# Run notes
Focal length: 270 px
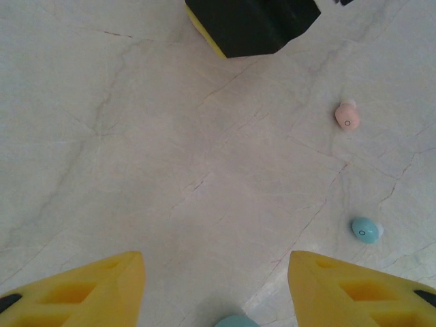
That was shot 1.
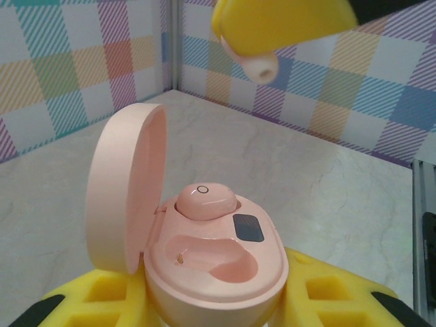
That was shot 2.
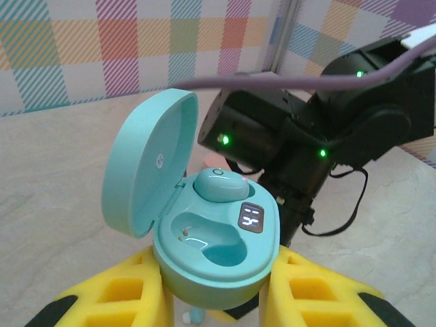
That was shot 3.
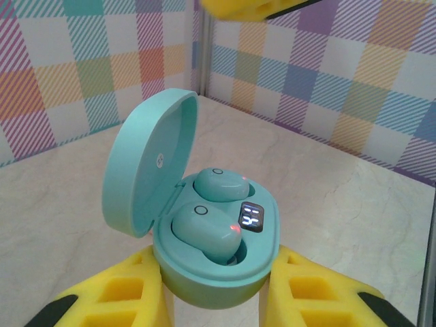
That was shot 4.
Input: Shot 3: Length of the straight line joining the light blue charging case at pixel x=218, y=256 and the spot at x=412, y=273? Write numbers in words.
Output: Forty-seven centimetres.
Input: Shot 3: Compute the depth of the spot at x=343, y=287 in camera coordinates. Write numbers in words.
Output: Six centimetres.
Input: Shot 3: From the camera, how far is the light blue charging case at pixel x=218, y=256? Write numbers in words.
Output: Eight centimetres.
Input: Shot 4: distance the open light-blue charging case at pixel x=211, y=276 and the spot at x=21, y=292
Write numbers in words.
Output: Thirty-eight centimetres.
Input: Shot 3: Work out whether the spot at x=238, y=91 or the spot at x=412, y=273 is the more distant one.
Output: The spot at x=412, y=273.
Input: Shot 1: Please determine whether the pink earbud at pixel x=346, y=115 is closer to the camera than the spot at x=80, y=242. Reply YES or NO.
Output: NO.
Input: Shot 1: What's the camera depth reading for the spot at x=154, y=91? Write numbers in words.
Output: Eighteen centimetres.
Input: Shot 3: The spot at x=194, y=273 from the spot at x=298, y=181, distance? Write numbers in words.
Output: Eighteen centimetres.
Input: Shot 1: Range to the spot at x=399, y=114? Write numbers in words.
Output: Twenty-five centimetres.
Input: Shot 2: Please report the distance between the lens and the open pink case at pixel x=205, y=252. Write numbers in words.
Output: Seven centimetres.
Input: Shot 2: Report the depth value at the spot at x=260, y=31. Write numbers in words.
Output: Eight centimetres.
